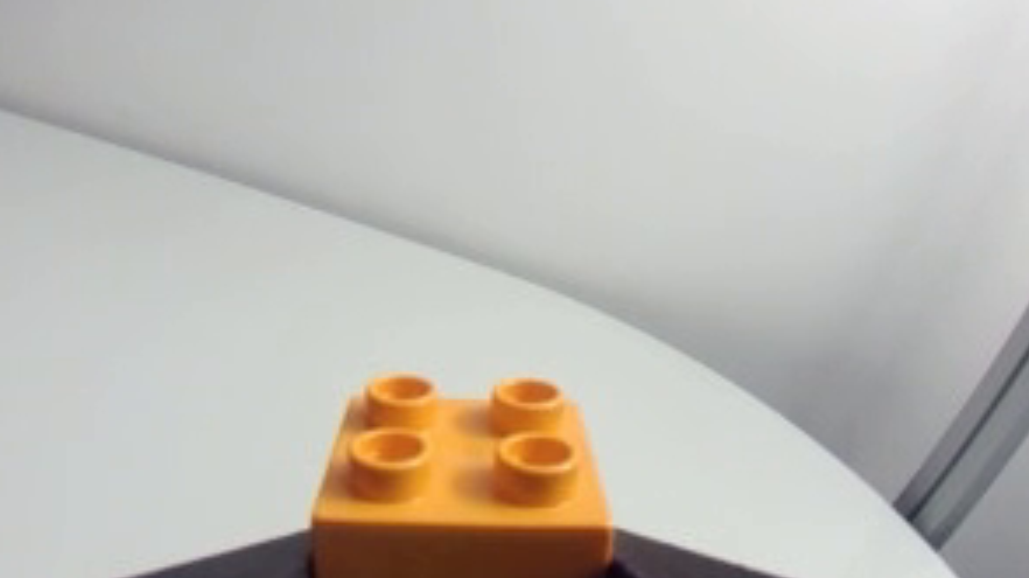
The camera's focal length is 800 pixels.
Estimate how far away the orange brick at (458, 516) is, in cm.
8.7
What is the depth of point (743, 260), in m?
0.801
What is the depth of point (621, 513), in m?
0.531
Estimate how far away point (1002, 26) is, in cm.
64.6
